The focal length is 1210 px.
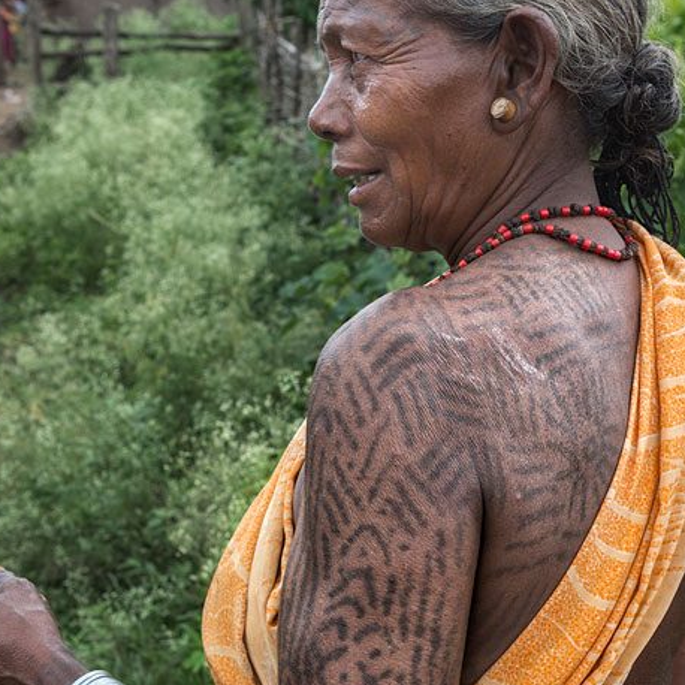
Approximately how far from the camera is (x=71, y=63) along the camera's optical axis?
17.7 metres

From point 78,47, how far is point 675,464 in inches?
672

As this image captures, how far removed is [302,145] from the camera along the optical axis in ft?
28.2

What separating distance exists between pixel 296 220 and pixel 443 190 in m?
6.44

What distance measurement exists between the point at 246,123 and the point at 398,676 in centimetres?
1109

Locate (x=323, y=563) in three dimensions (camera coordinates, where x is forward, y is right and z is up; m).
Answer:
(1.15, -0.02, -0.21)

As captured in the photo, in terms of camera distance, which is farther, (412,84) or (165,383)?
(165,383)

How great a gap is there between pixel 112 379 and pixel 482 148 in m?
5.06

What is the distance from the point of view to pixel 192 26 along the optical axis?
18.2 m

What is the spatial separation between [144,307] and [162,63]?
392 inches

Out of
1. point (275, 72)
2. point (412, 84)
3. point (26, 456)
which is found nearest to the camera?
point (412, 84)

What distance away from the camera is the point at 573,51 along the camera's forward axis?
1.37 meters

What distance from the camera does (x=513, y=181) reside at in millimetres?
1419

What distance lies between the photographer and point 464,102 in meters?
1.36

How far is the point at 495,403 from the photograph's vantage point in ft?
3.80

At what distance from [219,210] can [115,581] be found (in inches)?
159

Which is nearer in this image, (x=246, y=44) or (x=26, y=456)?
(x=26, y=456)

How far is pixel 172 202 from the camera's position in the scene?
27.9 feet

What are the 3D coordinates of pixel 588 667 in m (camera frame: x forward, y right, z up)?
(1.26, 0.26, -0.35)

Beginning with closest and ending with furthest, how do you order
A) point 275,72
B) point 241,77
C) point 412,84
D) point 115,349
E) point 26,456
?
point 412,84
point 26,456
point 115,349
point 275,72
point 241,77

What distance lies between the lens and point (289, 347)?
19.4 feet

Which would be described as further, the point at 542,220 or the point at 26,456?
the point at 26,456

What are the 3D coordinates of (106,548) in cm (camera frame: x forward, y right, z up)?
(490, -95, -83)
